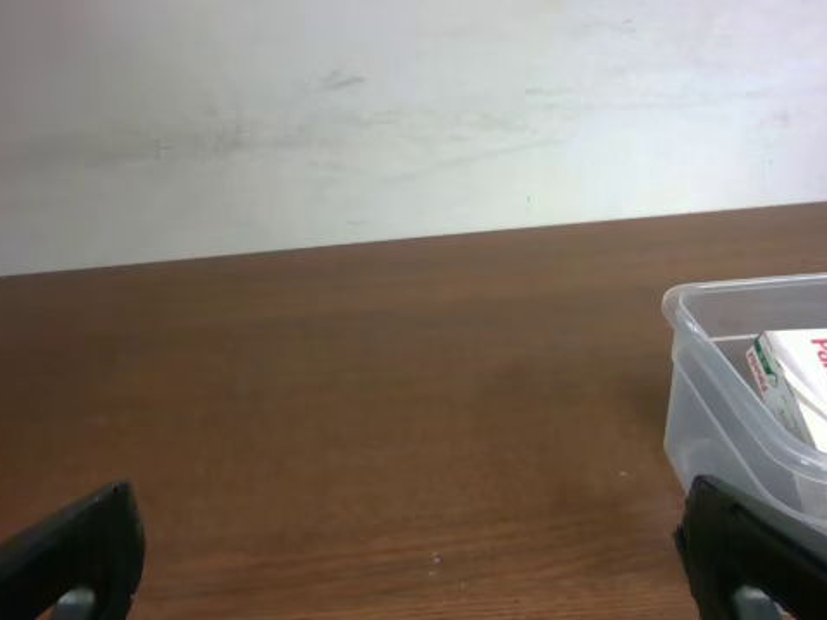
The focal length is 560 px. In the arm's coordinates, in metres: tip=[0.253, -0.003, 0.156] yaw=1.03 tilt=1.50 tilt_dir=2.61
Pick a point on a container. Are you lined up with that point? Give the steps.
Container: pixel (727, 440)
Going straight down, the gripper lands: below the picture
Offset right in the picture ≈ 0.126 m
Offset up in the picture ≈ 0.112 m
Picture right, in the arm's axes = (cos(yaw), sin(yaw)) = (cos(1.03), sin(1.03)) = (0.515, 0.857)
Picture up, in the arm's axes = (-sin(yaw), cos(yaw)) = (-0.857, 0.515)
Move = offset right · picture right + offset up · picture up = 0.126 · (0.515, 0.857) + 0.112 · (-0.857, 0.515) = (-0.031, 0.166) m
Target = tip + move = (0.253, -0.003) + (-0.031, 0.166) = (0.222, 0.163) m
Distance to move = √((-0.031)² + 0.166²) = 0.169 m
Lined up (within 0.02 m)? 0.169 ≥ 0.02, so no
